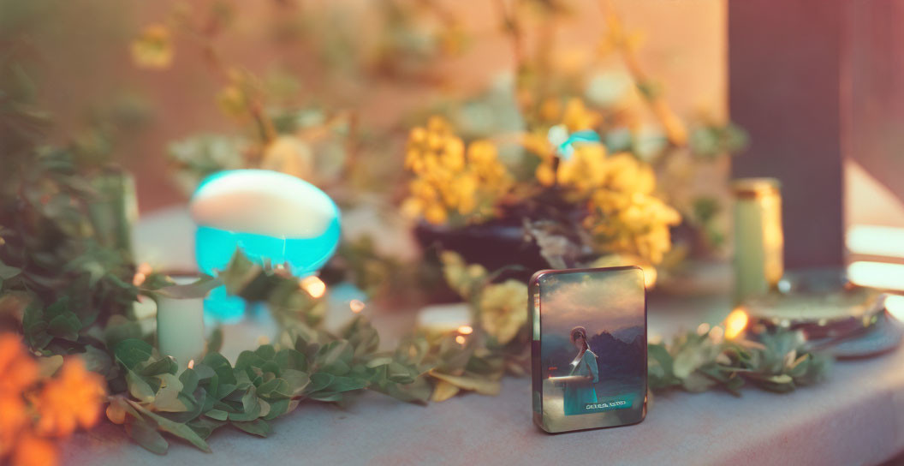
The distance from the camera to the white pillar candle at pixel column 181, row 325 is 30.8 in.
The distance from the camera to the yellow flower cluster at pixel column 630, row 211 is 34.7 in.
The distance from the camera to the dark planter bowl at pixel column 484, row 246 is 37.1 in.
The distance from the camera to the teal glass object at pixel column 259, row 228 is 35.8 in.
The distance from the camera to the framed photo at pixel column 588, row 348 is 28.7 in.
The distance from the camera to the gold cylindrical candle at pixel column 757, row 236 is 37.9 in.
